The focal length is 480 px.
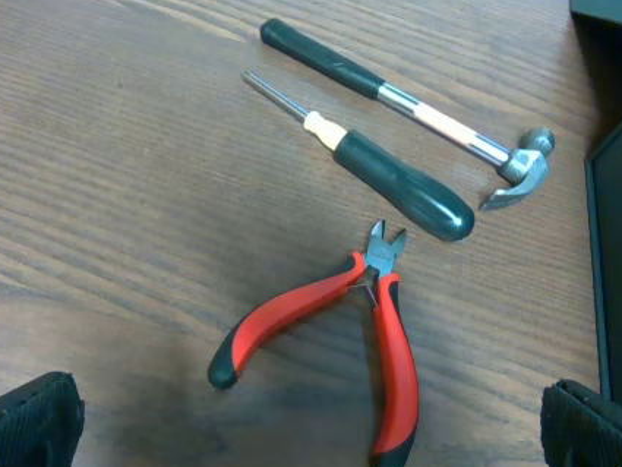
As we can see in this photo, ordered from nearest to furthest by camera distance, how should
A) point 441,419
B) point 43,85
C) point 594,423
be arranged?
point 594,423, point 441,419, point 43,85

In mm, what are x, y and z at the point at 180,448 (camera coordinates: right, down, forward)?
(-46, 76, 168)

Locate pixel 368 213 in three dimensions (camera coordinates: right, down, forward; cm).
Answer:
(2.8, -1.0, 23.5)

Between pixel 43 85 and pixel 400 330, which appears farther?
pixel 43 85

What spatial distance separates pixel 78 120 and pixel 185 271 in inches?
3.94

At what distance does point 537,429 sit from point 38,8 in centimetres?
33.6

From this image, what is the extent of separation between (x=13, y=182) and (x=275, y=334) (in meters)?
0.136

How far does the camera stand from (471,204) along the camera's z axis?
0.248 meters

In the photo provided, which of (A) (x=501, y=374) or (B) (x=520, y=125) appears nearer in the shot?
(A) (x=501, y=374)

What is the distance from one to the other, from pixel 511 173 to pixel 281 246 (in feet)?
0.433

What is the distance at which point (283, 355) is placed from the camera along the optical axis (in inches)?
7.52

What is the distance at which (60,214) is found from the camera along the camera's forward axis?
208mm

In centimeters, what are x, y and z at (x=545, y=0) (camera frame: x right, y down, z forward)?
(18.3, -18.2, 36.9)

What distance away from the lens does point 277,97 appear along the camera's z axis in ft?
0.861

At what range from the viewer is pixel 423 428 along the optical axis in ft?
0.605

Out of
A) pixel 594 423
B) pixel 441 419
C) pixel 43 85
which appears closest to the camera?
pixel 594 423

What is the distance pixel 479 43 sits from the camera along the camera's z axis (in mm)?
324

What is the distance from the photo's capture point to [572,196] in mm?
263

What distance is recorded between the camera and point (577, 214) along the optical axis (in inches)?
10.10

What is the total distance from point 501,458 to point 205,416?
11.5 centimetres

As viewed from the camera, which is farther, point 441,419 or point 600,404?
point 441,419

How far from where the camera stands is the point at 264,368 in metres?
0.187
